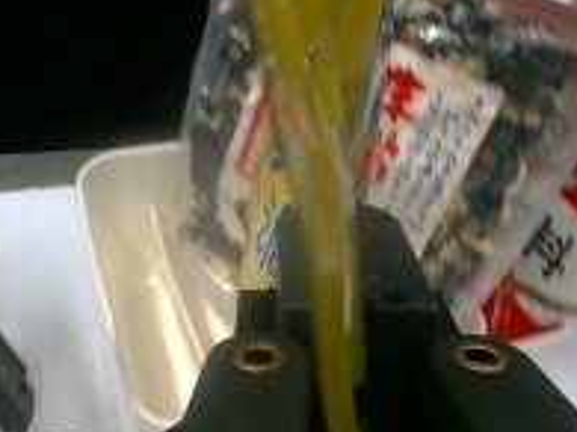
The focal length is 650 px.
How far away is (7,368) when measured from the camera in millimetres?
201

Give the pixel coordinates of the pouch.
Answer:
(312, 36)

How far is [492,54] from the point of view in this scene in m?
0.233

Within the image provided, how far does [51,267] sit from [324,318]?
1.112 feet

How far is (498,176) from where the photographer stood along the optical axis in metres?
0.249

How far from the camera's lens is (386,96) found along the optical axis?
0.253 metres

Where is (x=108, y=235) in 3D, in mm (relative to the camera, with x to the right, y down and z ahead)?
(-97, 10, 341)

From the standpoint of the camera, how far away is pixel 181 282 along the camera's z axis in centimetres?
34.1

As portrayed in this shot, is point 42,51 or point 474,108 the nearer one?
point 474,108

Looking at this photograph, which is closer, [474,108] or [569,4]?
[569,4]

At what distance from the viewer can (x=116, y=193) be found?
0.333 metres

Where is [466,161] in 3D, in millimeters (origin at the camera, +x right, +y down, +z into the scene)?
(68, -21, 250)

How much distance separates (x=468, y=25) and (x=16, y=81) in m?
1.035

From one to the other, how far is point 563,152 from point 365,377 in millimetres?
193

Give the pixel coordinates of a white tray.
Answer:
[137,264]

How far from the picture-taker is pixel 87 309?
1.188ft

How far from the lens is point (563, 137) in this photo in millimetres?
239

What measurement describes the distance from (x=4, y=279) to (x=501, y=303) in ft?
0.915

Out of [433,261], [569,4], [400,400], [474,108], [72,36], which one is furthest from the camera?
[72,36]
